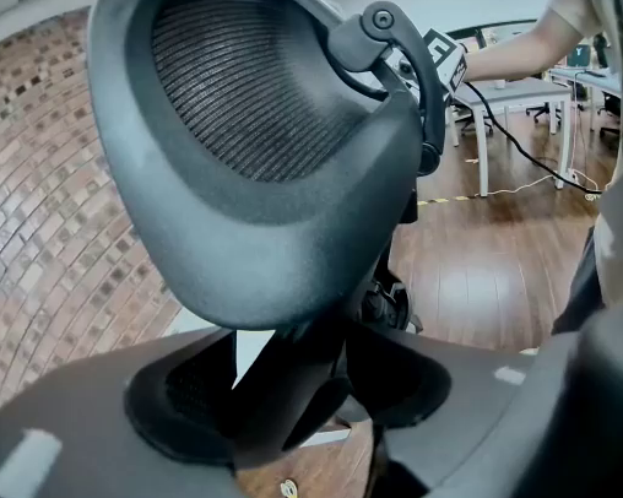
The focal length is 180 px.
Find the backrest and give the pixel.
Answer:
(258, 134)

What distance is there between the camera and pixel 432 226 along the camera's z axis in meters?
1.321

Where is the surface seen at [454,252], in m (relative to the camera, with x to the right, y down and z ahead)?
(0.954, 0.031, 1.089)

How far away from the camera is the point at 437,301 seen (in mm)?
962

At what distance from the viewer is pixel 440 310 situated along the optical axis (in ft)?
2.998

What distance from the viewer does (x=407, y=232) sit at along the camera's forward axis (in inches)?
55.88

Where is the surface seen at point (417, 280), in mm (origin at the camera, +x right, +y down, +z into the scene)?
(681, 205, 1113)

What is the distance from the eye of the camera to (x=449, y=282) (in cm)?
98.6

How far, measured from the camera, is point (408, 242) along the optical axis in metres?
1.350

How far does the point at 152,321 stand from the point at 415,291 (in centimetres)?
137.4

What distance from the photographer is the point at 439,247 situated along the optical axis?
1178 mm

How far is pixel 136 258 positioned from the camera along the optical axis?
53.9cm
